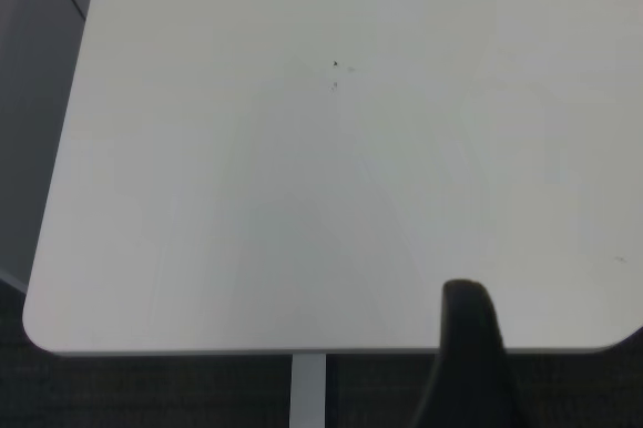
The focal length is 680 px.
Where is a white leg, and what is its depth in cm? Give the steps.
Pixel: (308, 366)
Endpoints: (290, 392), (325, 393)
Apparent size = √((325 − 290)² + (393 − 392)²) = 35 px
Real size ≈ 6.3 cm
Distance from the camera = focal length × real size ÷ apparent size = 680 × 6.3 ÷ 35 = 122.4 cm
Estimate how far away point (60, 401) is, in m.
1.26
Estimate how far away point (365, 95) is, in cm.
54.1
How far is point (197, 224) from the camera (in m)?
0.49
